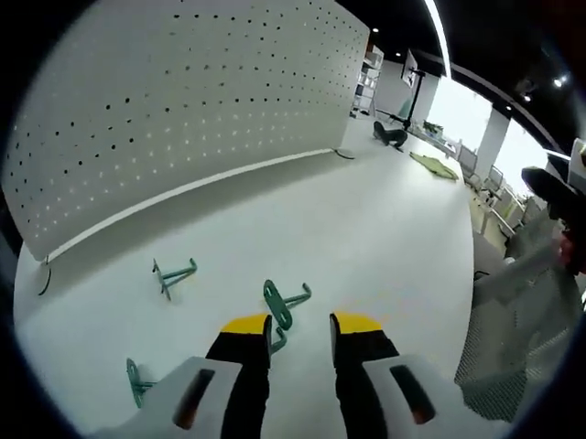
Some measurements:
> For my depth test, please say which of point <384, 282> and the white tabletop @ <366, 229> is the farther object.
The white tabletop @ <366, 229>.
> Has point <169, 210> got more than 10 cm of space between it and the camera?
Yes.
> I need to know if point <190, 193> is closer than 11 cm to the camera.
No.
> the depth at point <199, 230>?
About 20.6 cm.
